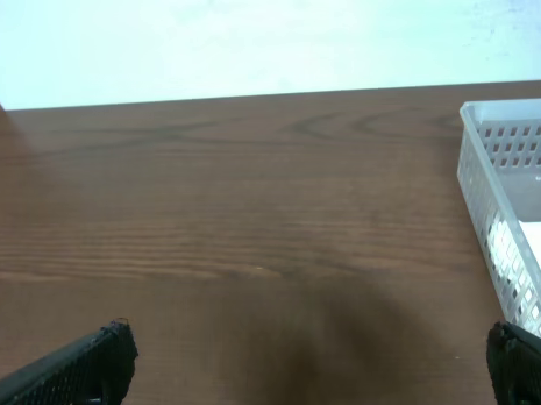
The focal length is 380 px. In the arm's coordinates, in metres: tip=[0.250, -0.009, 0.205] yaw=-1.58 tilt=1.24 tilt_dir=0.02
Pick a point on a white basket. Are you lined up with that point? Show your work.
White basket: pixel (513, 128)
Going straight down, the gripper lands: below the picture
Error right in the picture ~ 0.208 m
Error up in the picture ~ 0.298 m
Picture right, in the arm's axes = (cos(yaw), sin(yaw)) = (cos(-1.58), sin(-1.58)) = (-0.009, -1.000)
Picture up, in the arm's axes = (-sin(yaw), cos(yaw)) = (1.000, -0.009)
Move = error right * picture right + error up * picture up = 0.208 * (-0.009, -1.000) + 0.298 * (1.000, -0.009) = (0.296, -0.211) m
Target = tip + move = (0.250, -0.009) + (0.296, -0.211) = (0.546, -0.220) m
Length of the move = sqrt(0.296**2 + (-0.211)**2) = 0.364 m
Lined up (within 0.02 m)? 0.364 >= 0.02, so no
